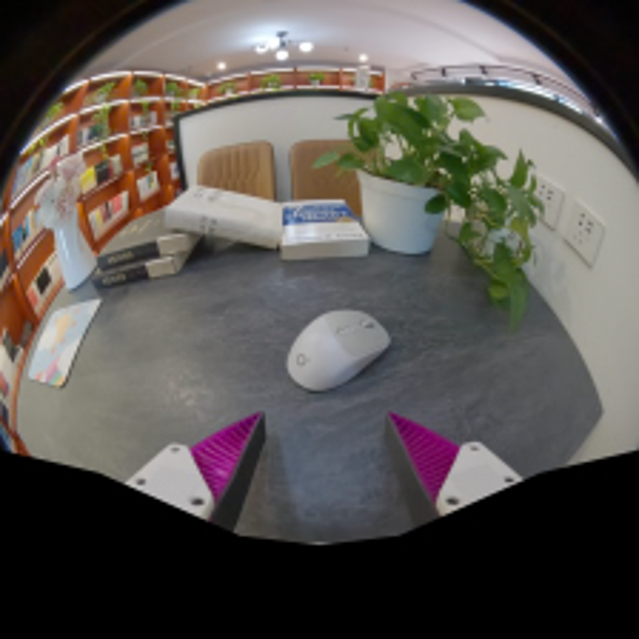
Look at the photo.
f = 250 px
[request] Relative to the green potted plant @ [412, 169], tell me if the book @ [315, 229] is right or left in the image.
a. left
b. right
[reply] a
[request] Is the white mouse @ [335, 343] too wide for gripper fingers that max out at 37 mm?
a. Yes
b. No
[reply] a
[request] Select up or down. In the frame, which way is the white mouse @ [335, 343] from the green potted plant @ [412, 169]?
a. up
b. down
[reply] b
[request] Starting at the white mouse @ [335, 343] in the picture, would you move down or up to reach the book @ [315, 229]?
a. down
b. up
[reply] b
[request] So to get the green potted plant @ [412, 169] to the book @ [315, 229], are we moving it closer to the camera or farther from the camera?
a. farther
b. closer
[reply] a
